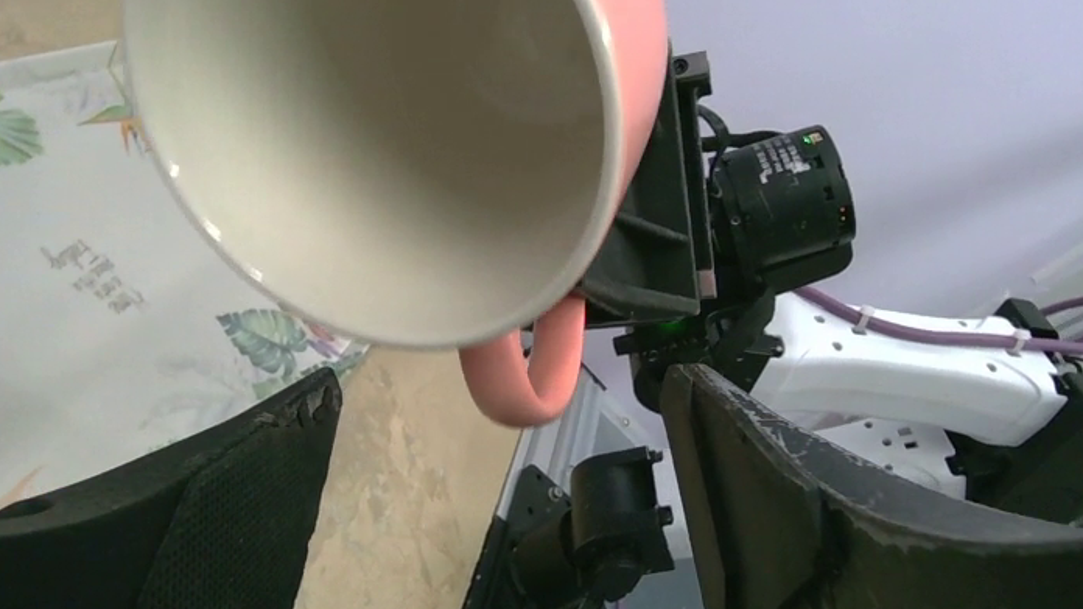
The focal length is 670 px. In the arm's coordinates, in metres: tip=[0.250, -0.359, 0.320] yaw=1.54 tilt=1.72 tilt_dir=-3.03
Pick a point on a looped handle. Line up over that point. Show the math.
Looped handle: pixel (523, 397)
Spot straight below the gripper: (515, 380)
Offset right in the picture ≈ -0.005 m
Offset up in the picture ≈ -0.013 m
Picture right, in the arm's axes = (cos(yaw), sin(yaw)) = (cos(1.54), sin(1.54)) = (0.031, 1.000)
Picture up, in the arm's axes = (-sin(yaw), cos(yaw)) = (-1.000, 0.031)
Move = offset right × picture right + offset up × picture up = -0.005 × (0.031, 1.000) + (-0.013) × (-1.000, 0.031) = (0.013, -0.005) m
New position = tip + move = (0.250, -0.359) + (0.013, -0.005) = (0.263, -0.364) m
Distance to move = √(0.013² + (-0.005)²) = 0.014 m
Already lined up (within 0.02 m)? 0.014 < 0.02, so yes
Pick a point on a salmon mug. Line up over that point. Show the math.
Salmon mug: pixel (396, 42)
Spot straight below the gripper: (515, 380)
Offset right in the picture ≈ -0.061 m
Offset up in the picture ≈ 0.036 m
Picture right, in the arm's axes = (cos(yaw), sin(yaw)) = (cos(1.54), sin(1.54)) = (0.031, 1.000)
Picture up, in the arm's axes = (-sin(yaw), cos(yaw)) = (-1.000, 0.031)
Move = offset right × picture right + offset up × picture up = -0.061 × (0.031, 1.000) + 0.036 × (-1.000, 0.031) = (-0.038, -0.060) m
New position = tip + move = (0.250, -0.359) + (-0.038, -0.060) = (0.212, -0.419) m
Distance to move = √((-0.038)² + (-0.060)²) = 0.071 m
Already lined up (within 0.02 m)? 0.071 ≥ 0.02, so no
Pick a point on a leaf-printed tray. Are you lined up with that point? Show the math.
Leaf-printed tray: pixel (80, 338)
Spot straight below the gripper: (515, 380)
Offset right in the picture ≈ -0.083 m
Offset up in the picture ≈ 0.182 m
Picture right, in the arm's axes = (cos(yaw), sin(yaw)) = (cos(1.54), sin(1.54)) = (0.031, 1.000)
Picture up, in the arm's axes = (-sin(yaw), cos(yaw)) = (-1.000, 0.031)
Move = offset right × picture right + offset up × picture up = -0.083 × (0.031, 1.000) + 0.182 × (-1.000, 0.031) = (-0.185, -0.077) m
New position = tip + move = (0.250, -0.359) + (-0.185, -0.077) = (0.065, -0.436) m
Distance to move = √((-0.185)² + (-0.077)²) = 0.200 m
Lined up (within 0.02 m)? 0.200 ≥ 0.02, so no
